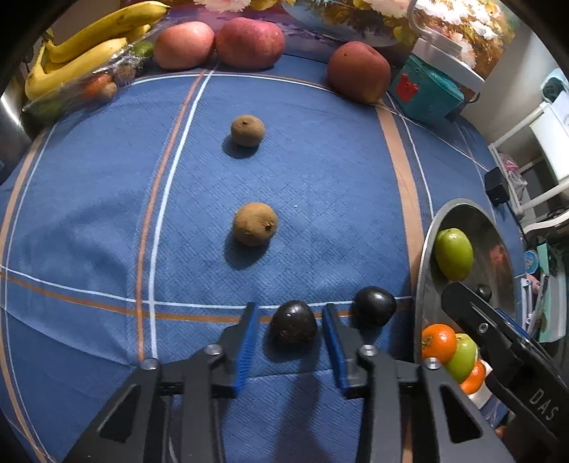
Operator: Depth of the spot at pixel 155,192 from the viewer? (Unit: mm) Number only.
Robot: 130
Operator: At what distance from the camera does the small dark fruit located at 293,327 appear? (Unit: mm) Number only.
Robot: 114
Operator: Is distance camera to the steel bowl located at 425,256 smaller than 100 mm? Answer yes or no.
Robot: No.
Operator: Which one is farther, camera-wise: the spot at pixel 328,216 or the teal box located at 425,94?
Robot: teal box located at 425,94
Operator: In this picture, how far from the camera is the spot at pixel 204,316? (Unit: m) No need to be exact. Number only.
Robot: 0.12
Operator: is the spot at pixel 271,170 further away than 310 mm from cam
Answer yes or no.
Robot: No.
